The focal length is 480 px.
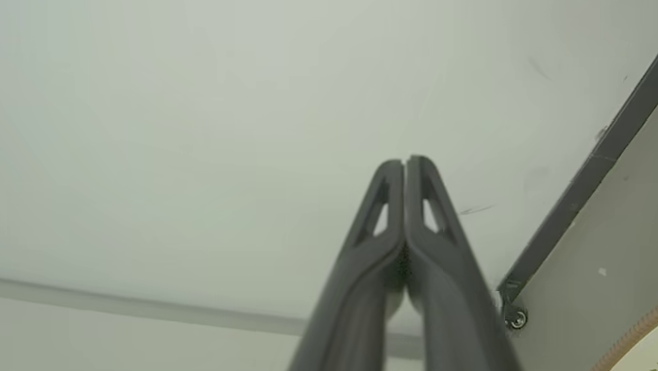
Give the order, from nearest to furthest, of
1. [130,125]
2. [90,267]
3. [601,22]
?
[601,22]
[130,125]
[90,267]

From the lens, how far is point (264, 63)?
580 millimetres

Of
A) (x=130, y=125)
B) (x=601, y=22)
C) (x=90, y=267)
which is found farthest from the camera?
(x=90, y=267)

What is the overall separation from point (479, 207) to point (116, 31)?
1.787 feet

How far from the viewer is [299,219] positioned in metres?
0.756

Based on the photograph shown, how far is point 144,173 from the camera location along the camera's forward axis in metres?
0.699

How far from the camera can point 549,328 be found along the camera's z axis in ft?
2.497

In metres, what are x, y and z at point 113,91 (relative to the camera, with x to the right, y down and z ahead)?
(-0.263, -0.117, 0.611)

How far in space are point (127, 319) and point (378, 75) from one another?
0.598 meters

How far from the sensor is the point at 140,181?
2.327ft

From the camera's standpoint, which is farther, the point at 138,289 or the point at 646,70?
the point at 138,289

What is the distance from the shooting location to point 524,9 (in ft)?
1.718

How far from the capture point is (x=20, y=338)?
0.792 metres

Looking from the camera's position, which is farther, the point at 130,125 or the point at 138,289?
the point at 138,289

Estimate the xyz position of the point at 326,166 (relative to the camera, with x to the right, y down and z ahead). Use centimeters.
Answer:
(-0.4, -2.7, 68.7)

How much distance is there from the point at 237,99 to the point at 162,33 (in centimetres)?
11.4

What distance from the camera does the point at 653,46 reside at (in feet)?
1.796

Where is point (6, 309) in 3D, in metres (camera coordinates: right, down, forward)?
(-0.511, 0.195, 0.822)

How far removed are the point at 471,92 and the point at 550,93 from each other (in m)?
0.105

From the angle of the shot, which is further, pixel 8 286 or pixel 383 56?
pixel 8 286

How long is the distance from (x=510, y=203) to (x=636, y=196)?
175 millimetres

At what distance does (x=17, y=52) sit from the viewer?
57.7cm

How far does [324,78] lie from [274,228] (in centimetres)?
27.6
